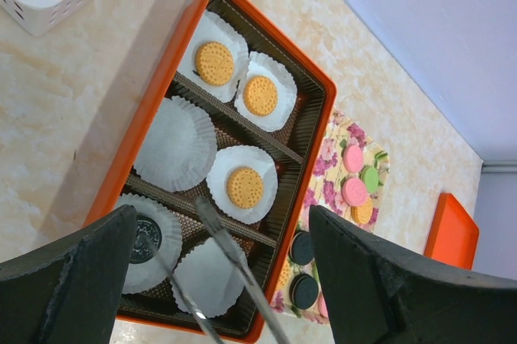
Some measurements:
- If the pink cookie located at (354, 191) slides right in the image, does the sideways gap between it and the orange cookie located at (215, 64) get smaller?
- no
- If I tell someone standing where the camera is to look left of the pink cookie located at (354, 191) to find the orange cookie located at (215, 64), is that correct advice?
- yes
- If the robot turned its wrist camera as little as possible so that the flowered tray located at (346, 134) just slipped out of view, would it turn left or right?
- left
